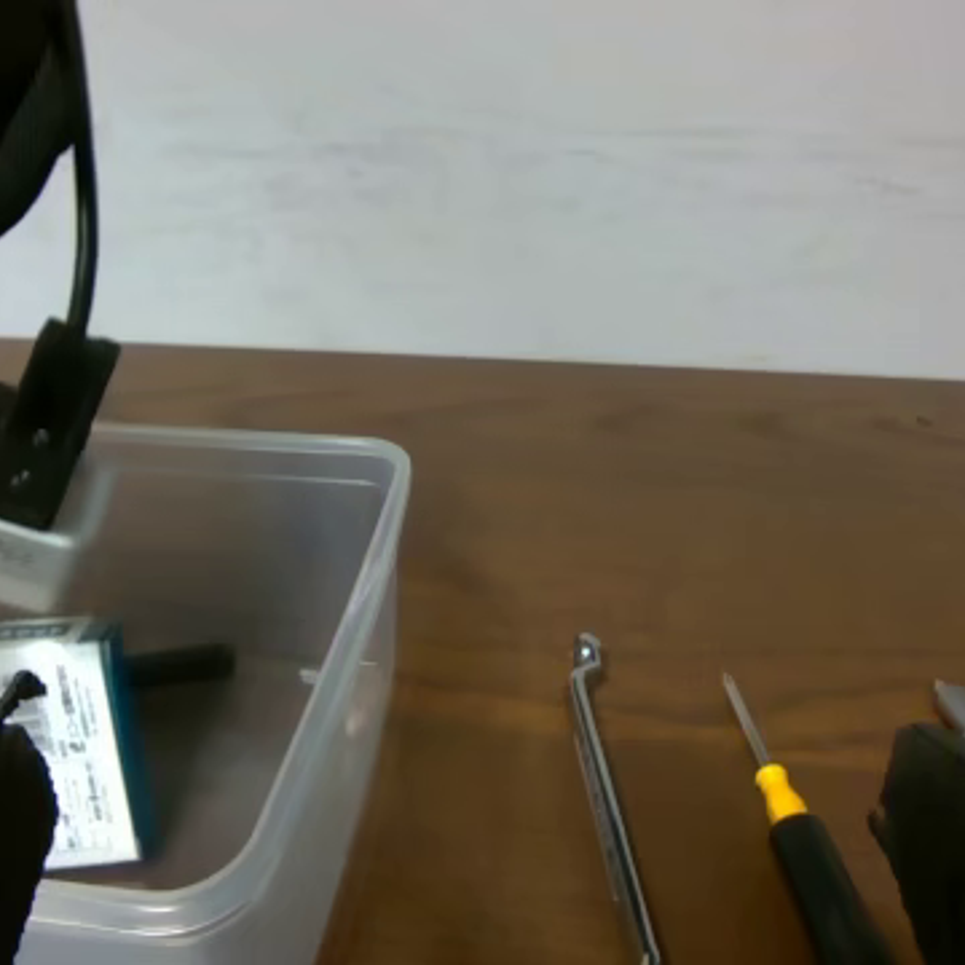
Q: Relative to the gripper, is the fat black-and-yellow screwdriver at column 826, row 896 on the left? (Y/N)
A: N
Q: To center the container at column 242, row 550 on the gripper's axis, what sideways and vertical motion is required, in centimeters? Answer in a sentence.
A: The sideways and vertical offset from the gripper's axis to the container at column 242, row 550 is 8.5 centimeters to the left and 9.3 centimeters down.
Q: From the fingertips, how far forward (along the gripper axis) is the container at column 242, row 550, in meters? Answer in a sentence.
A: The approach depth from the fingertips to the container at column 242, row 550 is about 0.221 meters.
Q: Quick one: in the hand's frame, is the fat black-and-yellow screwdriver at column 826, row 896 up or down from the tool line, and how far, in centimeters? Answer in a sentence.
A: In the end effector's frame, the vertical correction needed to align with the fat black-and-yellow screwdriver at column 826, row 896 is 14.3 centimeters down.
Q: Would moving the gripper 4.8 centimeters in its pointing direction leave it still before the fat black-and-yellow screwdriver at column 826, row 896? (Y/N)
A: Y
